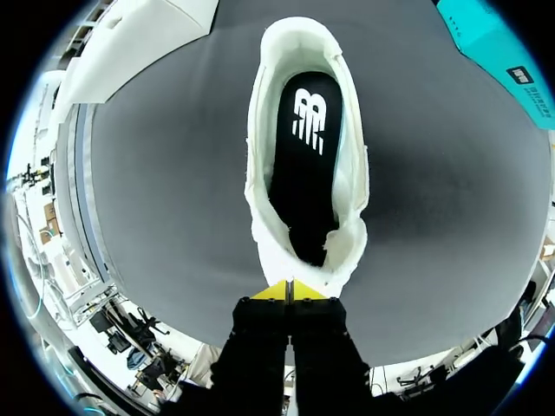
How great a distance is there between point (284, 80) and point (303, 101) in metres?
0.03

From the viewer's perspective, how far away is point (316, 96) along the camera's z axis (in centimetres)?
13.5

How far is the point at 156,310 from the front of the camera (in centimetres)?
38.2

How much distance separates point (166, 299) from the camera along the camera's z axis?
1.110 feet

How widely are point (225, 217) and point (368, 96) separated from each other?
0.23 meters

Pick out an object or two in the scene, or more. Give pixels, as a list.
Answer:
- shoe tongue [304,270]

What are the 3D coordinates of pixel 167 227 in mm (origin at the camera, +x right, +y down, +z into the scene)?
(-210, 24, 260)

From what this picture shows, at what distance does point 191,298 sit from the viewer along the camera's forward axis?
0.31m

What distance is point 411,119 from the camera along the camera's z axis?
0.16 meters

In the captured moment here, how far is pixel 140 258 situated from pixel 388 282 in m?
0.50

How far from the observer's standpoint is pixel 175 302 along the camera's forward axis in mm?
330

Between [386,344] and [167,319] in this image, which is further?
[167,319]

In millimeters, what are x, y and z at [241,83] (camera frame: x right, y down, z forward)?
(-60, -160, 177)

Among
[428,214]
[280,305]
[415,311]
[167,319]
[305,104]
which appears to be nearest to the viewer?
[280,305]

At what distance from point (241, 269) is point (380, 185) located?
22.0 cm

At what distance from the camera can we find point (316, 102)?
0.14 meters

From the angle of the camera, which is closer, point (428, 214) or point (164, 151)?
point (428, 214)

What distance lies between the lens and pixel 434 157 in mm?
165
